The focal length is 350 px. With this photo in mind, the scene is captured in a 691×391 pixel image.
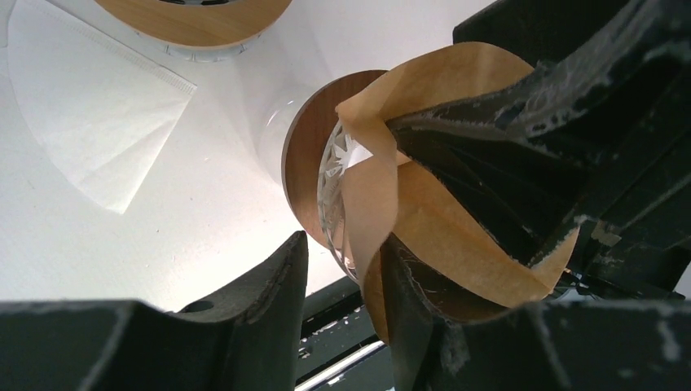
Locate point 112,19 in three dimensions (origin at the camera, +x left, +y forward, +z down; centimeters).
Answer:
(16.8, 24.7, -12.7)

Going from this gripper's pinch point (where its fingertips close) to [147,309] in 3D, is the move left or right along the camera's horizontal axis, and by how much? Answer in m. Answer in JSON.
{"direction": "left", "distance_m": 0.019}

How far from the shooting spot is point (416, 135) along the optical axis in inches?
5.06

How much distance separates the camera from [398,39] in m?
0.324

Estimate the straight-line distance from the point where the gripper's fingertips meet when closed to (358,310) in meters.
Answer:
0.246

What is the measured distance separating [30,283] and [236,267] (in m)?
0.151

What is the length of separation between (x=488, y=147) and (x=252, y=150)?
0.237 m

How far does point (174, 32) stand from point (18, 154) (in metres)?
0.172

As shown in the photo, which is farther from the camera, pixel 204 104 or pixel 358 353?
pixel 358 353

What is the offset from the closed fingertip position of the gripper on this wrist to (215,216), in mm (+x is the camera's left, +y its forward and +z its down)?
(112, 153, -1)

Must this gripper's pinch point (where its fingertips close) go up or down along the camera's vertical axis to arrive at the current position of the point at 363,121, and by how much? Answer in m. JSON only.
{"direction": "up", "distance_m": 0.045}

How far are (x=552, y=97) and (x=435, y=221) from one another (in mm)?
87

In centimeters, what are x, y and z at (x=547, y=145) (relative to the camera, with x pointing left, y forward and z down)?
(-4.5, 7.9, -1.2)

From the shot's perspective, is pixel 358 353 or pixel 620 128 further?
pixel 358 353

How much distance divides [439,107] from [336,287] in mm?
277

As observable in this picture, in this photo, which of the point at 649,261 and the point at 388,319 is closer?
the point at 388,319

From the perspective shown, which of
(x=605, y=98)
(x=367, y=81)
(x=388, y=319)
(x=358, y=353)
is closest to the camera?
(x=605, y=98)

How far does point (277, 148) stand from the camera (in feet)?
1.010

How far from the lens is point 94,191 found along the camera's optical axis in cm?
26.6

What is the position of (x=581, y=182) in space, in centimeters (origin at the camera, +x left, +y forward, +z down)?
(-5.5, 8.1, -0.3)

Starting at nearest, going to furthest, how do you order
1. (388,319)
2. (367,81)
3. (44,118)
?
1. (388,319)
2. (367,81)
3. (44,118)

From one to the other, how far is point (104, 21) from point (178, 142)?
0.313 feet

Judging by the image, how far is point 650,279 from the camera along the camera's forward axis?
0.295 m

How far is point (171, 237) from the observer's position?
0.293 m

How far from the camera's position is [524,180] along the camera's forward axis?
0.327 ft

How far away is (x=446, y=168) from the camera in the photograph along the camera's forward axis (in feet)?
0.428

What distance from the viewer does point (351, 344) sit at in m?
0.378
